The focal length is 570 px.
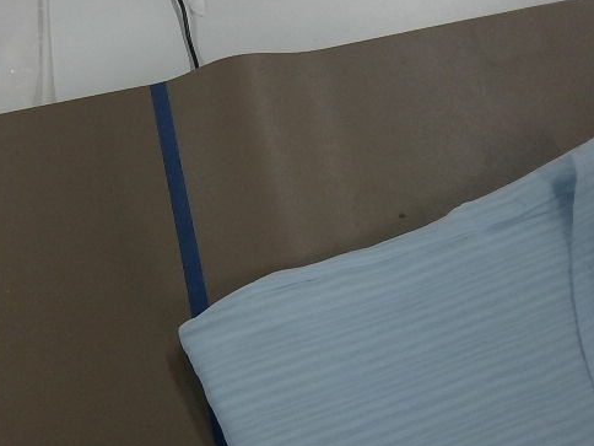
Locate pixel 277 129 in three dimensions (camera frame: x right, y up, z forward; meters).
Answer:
(-0.011, 0.055, 0.339)

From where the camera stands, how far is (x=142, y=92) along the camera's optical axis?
13.52 inches

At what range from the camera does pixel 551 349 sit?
0.305m

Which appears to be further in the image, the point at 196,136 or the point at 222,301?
the point at 196,136

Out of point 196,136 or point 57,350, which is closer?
point 57,350

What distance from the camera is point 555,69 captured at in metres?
0.360

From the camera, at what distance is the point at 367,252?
31.8cm

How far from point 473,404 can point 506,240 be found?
0.300ft

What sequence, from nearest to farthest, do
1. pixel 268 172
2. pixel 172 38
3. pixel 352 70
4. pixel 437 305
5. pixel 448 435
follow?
pixel 448 435, pixel 437 305, pixel 268 172, pixel 352 70, pixel 172 38

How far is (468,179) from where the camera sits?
33.5cm

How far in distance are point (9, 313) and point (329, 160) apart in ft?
0.647

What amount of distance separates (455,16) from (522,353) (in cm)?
30.8

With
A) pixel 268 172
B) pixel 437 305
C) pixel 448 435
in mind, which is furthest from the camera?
pixel 268 172

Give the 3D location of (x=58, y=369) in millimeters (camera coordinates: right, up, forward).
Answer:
(-125, -77, 291)

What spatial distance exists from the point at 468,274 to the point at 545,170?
7.7 cm

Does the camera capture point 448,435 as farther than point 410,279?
No

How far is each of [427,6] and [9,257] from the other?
1.271 ft

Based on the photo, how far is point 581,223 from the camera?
1.078 feet

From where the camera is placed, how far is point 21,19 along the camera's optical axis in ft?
1.538

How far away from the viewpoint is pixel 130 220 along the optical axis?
1.045 ft

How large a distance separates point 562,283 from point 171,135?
23.4 cm

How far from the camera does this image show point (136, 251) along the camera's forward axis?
31.3 centimetres

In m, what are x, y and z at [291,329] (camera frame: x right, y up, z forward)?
(-0.003, -0.057, 0.303)
